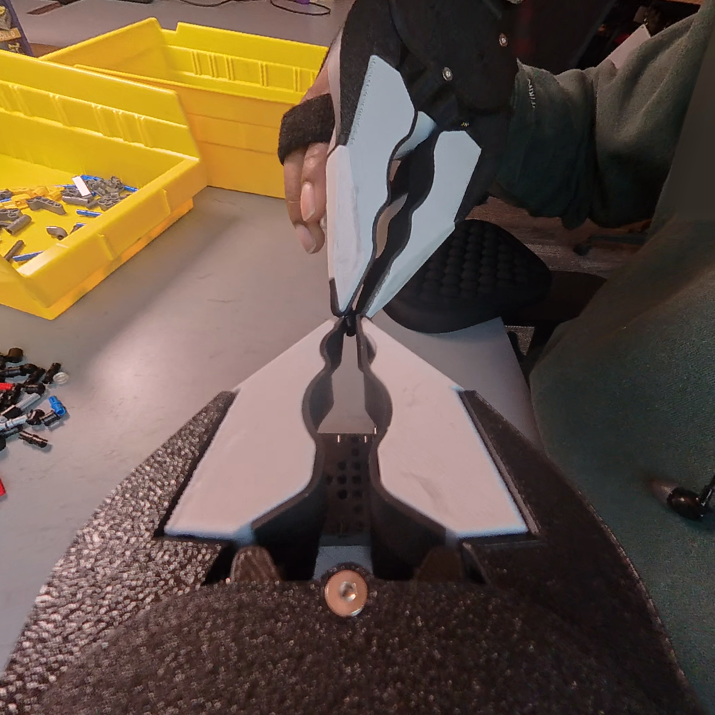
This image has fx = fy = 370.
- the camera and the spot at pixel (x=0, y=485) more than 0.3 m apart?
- No
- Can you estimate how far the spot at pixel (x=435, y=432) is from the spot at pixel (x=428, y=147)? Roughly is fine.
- 0.14 m
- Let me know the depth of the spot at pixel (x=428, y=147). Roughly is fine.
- 0.16 m
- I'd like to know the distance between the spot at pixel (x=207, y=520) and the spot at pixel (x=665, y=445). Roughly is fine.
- 0.21 m
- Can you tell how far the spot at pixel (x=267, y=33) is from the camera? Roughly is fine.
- 0.70 m
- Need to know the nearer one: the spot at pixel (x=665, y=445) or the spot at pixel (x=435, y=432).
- The spot at pixel (x=435, y=432)
